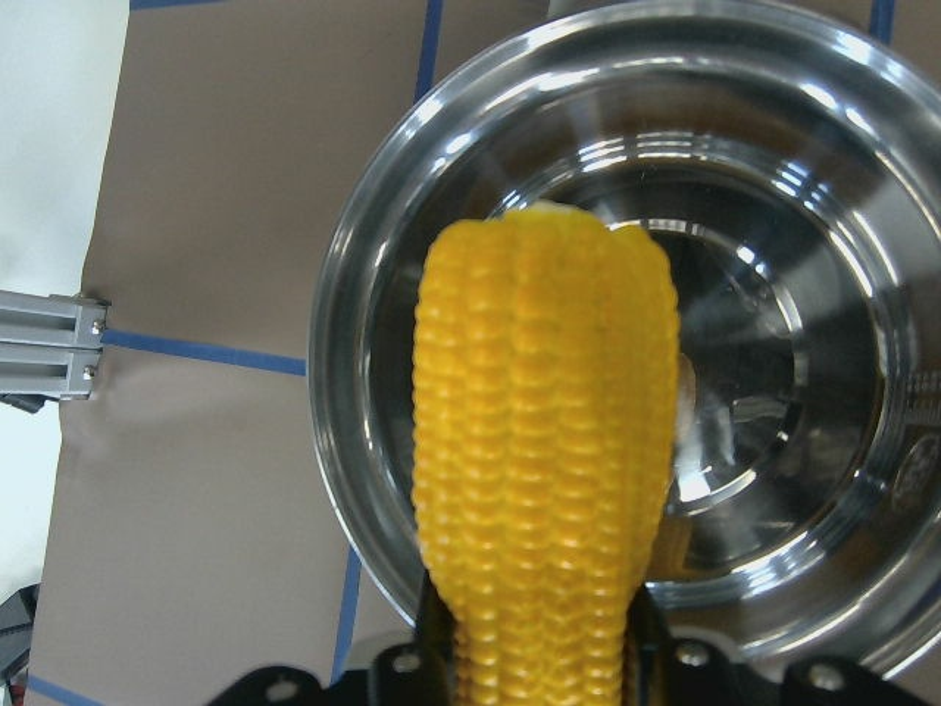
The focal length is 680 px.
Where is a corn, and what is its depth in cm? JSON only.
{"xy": [547, 352], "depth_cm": 11.5}
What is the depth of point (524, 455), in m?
0.116
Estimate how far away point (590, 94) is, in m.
0.270
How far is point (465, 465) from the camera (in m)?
0.119
